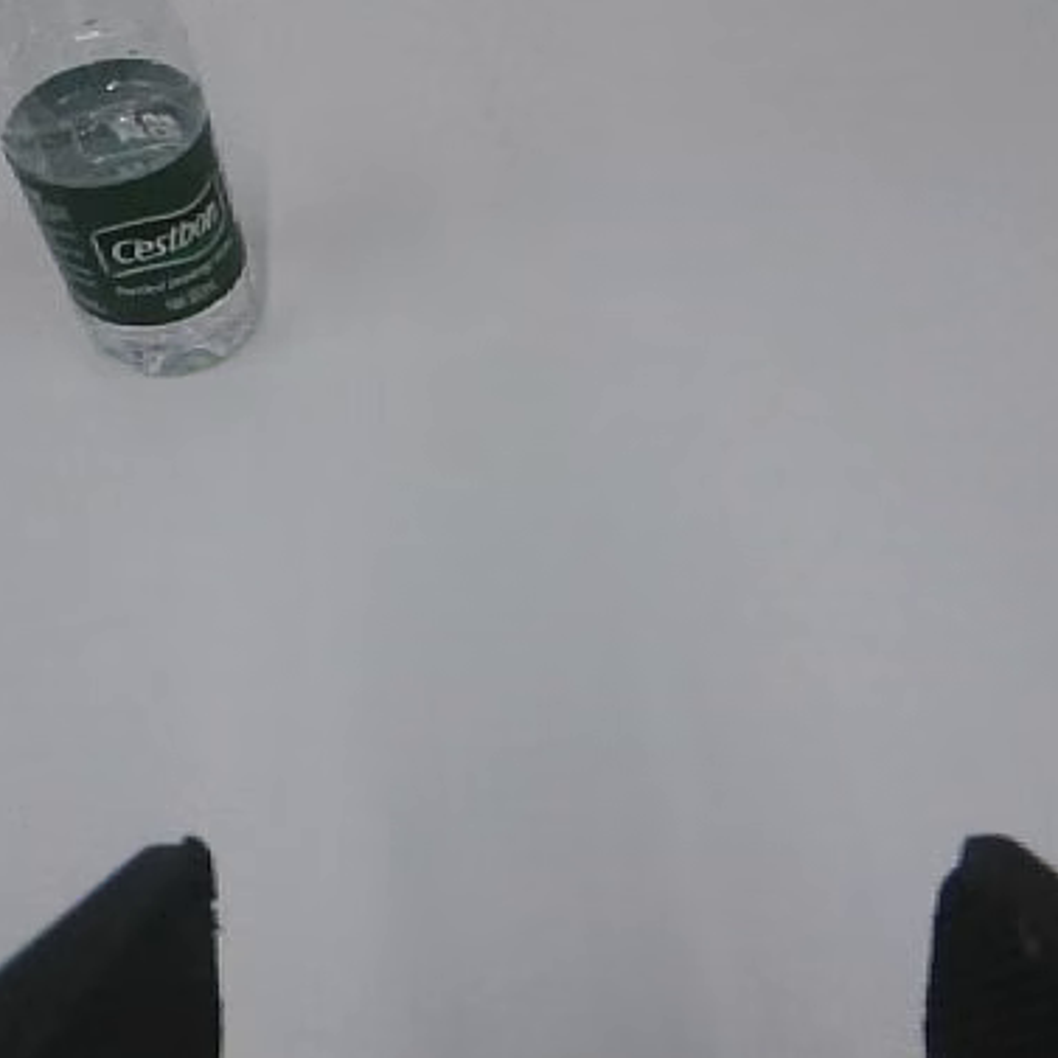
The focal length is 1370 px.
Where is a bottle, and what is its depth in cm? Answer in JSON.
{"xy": [130, 200], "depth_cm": 38.9}
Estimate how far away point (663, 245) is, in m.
0.482
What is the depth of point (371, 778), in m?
0.367
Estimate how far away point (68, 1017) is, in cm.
8.9
